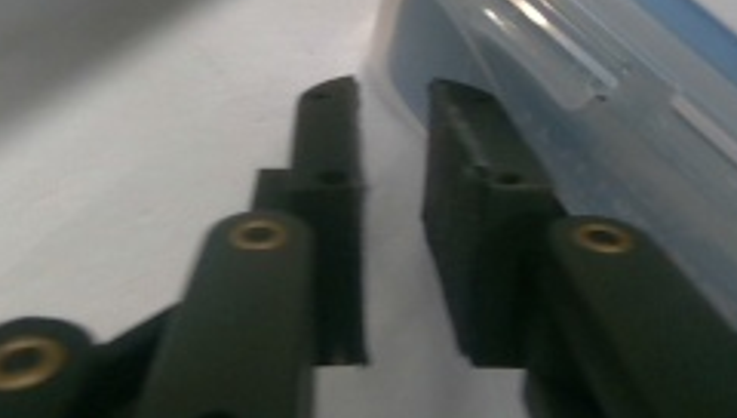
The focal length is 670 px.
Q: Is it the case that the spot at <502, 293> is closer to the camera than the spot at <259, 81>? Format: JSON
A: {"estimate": true}
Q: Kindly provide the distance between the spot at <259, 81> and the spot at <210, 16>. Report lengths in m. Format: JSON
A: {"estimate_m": 0.019}
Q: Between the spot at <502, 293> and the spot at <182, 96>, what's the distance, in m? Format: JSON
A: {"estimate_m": 0.079}
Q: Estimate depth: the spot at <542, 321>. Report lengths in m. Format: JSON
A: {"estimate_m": 0.078}
